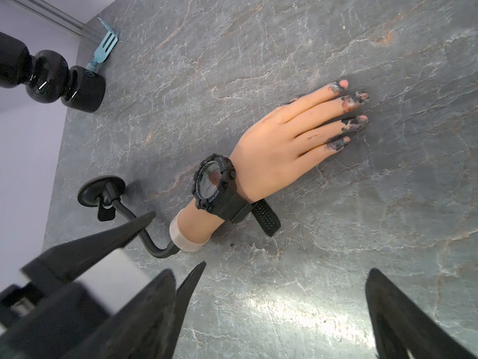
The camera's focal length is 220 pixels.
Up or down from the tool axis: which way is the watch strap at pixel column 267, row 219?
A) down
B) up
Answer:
A)
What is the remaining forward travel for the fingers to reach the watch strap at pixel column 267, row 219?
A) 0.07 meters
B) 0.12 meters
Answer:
B)
